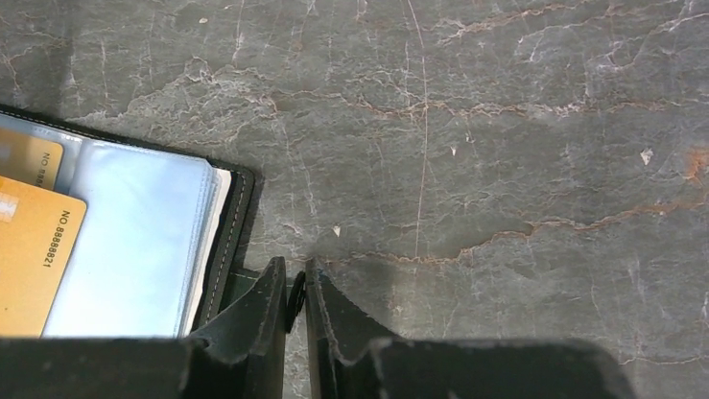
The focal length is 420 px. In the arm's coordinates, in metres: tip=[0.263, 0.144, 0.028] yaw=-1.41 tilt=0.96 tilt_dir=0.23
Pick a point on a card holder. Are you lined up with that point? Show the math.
Card holder: at (94, 150)
Spot straight below the gripper: (302, 262)
Gap right in the picture ≈ -0.087 m
Gap up in the picture ≈ 0.047 m
Picture right, in the arm's axes = (cos(yaw), sin(yaw)) = (cos(-1.41), sin(-1.41)) = (0.160, -0.987)
Picture up, in the arm's axes = (-sin(yaw), cos(yaw)) = (0.987, 0.160)
Move = gap right · picture right + gap up · picture up = -0.087 · (0.160, -0.987) + 0.047 · (0.987, 0.160) = (0.032, 0.093) m
Goal = tip + move = (0.263, 0.144) + (0.032, 0.093) = (0.295, 0.237) m
Distance to move = √(0.032² + 0.093²) = 0.098 m
Lined up (within 0.02 m)? 0.098 ≥ 0.02, so no
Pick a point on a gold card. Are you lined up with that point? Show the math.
Gold card: at (21, 156)
Spot straight below the gripper: (302, 262)
Gap right in the picture ≈ -0.120 m
Gap up in the picture ≈ 0.045 m
Picture right, in the arm's axes = (cos(yaw), sin(yaw)) = (cos(-1.41), sin(-1.41)) = (0.160, -0.987)
Picture up, in the arm's axes = (-sin(yaw), cos(yaw)) = (0.987, 0.160)
Move = gap right · picture right + gap up · picture up = -0.120 · (0.160, -0.987) + 0.045 · (0.987, 0.160) = (0.025, 0.126) m
Goal = tip + move = (0.263, 0.144) + (0.025, 0.126) = (0.288, 0.270) m
Distance to move = √(0.025² + 0.126²) = 0.128 m
Lined up (within 0.02 m)? 0.128 ≥ 0.02, so no
